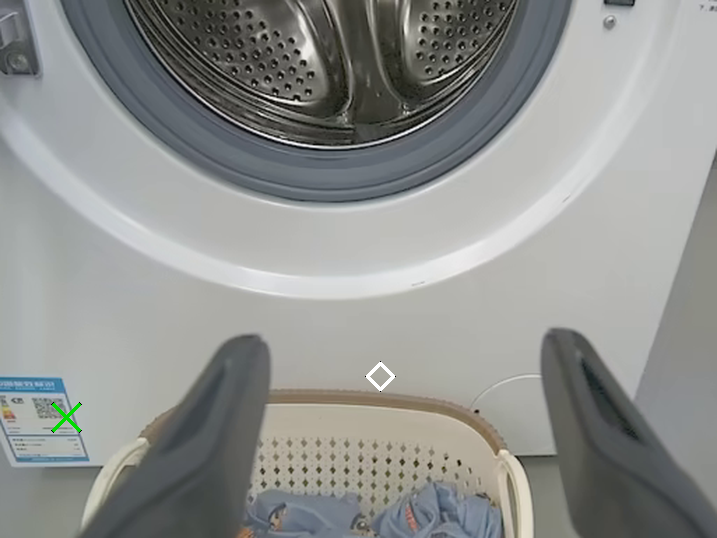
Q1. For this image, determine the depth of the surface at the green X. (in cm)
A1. Somewhere near 61.9 centimeters.

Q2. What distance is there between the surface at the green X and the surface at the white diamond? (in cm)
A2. 27.0 centimeters or so.

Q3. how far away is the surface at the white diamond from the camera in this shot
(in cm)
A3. Approximately 60.2 centimeters.

